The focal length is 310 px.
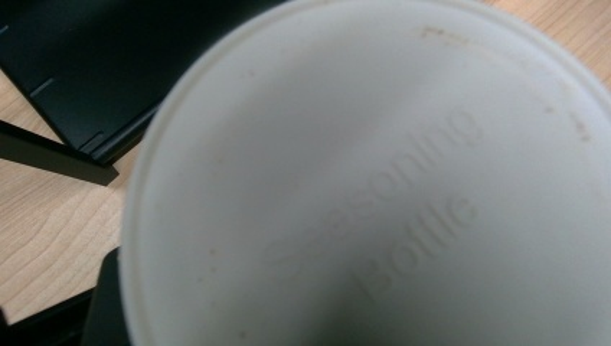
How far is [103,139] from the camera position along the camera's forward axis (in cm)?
19.3

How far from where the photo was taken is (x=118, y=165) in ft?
0.65

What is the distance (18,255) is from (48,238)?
0.02 m

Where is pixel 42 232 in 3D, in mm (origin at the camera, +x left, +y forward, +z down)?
(157, 185, 35)

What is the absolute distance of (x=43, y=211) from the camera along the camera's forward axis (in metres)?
0.19

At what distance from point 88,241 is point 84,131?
6.8cm

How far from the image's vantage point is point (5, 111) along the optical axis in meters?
0.20

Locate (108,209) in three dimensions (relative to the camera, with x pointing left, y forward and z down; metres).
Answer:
(0.121, 0.192, 0.022)

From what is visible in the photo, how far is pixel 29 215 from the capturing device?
0.615 feet

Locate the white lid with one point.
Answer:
(375,188)

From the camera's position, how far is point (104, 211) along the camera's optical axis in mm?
191

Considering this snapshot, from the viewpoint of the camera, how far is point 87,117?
0.20 metres

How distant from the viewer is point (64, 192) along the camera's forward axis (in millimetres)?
192

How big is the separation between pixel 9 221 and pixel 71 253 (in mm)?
44
